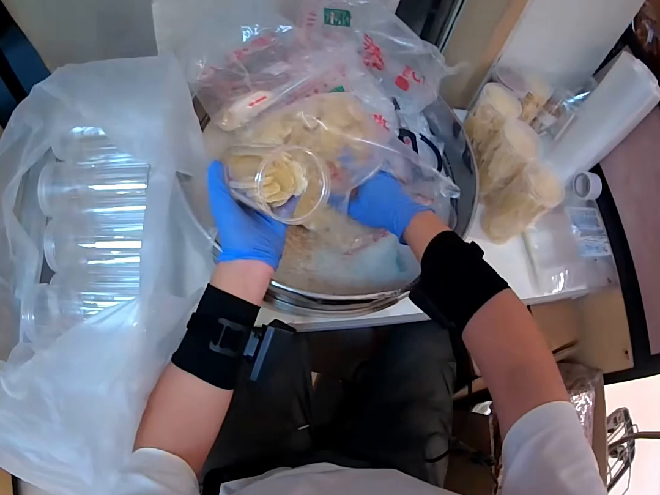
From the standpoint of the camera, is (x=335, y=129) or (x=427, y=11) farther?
(x=427, y=11)

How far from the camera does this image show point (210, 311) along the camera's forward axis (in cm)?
37.6

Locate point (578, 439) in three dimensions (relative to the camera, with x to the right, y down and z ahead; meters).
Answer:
(0.212, 0.154, 0.230)

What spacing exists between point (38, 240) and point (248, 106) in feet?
1.243

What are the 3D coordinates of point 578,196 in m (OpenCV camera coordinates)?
(0.530, -0.105, 0.662)

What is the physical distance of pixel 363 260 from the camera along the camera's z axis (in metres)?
0.536

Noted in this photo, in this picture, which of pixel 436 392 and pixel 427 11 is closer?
pixel 436 392

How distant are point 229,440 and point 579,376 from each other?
676mm

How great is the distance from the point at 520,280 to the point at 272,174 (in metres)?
0.442

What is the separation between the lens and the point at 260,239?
0.398 m

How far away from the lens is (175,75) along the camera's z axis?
397 millimetres

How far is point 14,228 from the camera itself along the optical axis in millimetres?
335

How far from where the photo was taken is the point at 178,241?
433 mm

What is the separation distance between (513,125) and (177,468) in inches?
24.49

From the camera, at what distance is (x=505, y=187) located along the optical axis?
55.2 cm

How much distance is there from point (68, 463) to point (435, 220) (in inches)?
18.75

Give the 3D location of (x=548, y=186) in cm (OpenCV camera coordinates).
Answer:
(32.9, -8.9, 48.6)

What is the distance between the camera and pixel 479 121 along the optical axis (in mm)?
557

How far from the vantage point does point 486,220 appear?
0.585m

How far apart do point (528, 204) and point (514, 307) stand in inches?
9.36
